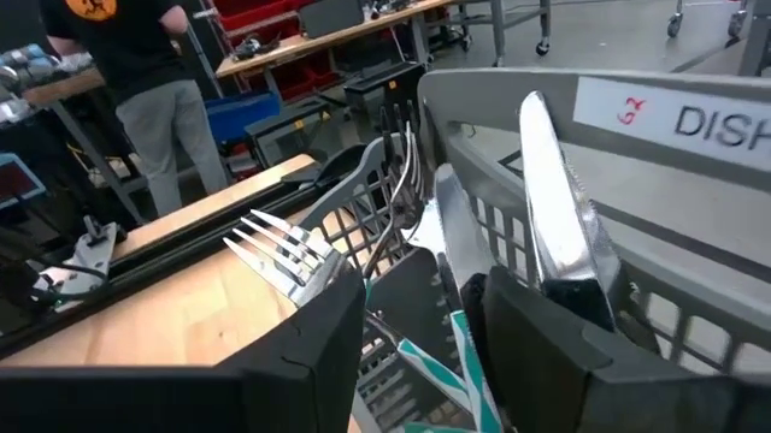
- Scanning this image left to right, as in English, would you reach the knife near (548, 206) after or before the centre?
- After
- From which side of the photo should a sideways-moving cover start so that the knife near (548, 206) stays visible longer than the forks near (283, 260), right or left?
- Left
